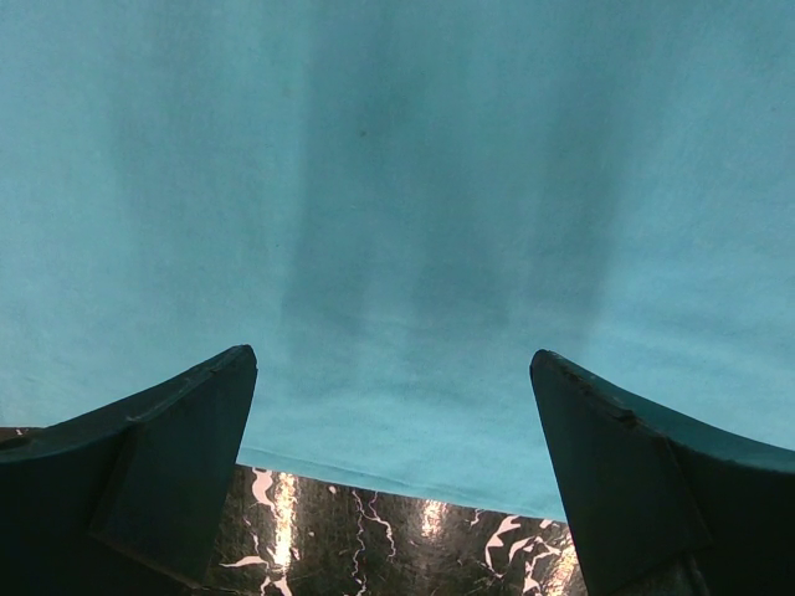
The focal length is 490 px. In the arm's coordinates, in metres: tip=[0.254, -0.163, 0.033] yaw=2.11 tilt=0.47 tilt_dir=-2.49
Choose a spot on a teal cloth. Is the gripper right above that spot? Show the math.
Teal cloth: pixel (404, 195)
Where the gripper would land: (398, 329)
Error right in the image: about 0.002 m
Error up in the image: about 0.048 m
Image right, in the arm's axes = (cos(yaw), sin(yaw)) = (cos(2.11), sin(2.11)) = (-0.513, 0.858)
Image up, in the arm's axes = (-sin(yaw), cos(yaw)) = (-0.858, -0.513)
Move = error right * image right + error up * image up = 0.002 * (-0.513, 0.858) + 0.048 * (-0.858, -0.513) = (-0.042, -0.023) m
New position = tip + move = (0.254, -0.163) + (-0.042, -0.023) = (0.212, -0.186) m
Length of the move = sqrt((-0.042)^2 + (-0.023)^2) = 0.048 m
Lined up (within 0.02 m)? 0.048 >= 0.02, so no
